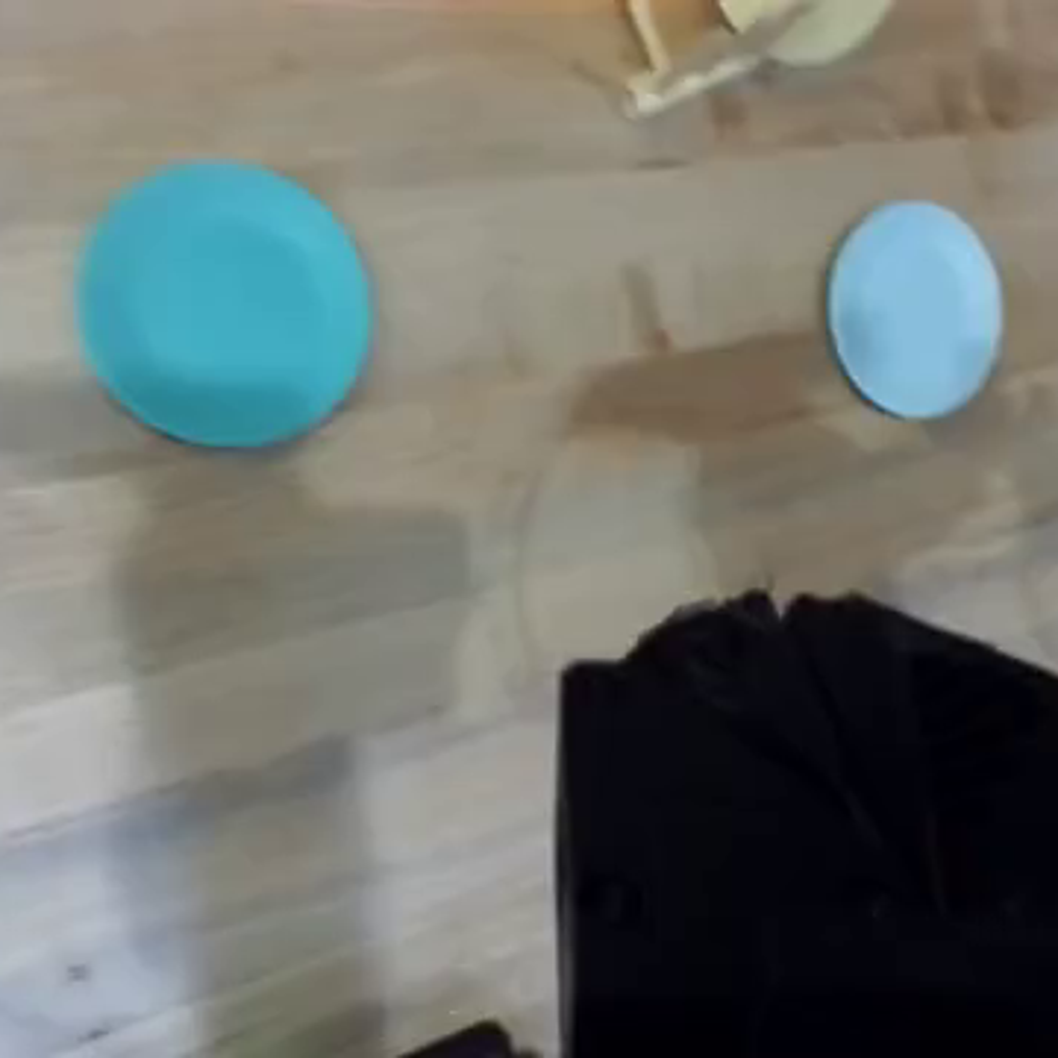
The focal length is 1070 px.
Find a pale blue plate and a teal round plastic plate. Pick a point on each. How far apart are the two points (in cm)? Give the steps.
Pale blue plate: pixel (912, 298), depth ≈ 56.9 cm
Teal round plastic plate: pixel (227, 295), depth ≈ 43.3 cm
Offset in the image plane ≈ 32.6 cm
Depth offset = 56.9 - 43.3 = 13.6 cm
Total distance = √(offset in the image plane² + depth offset²) = √(32.6² + 13.6²) = 35.3 cm
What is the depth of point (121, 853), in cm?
42.8
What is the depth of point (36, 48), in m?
0.41
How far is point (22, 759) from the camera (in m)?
0.41
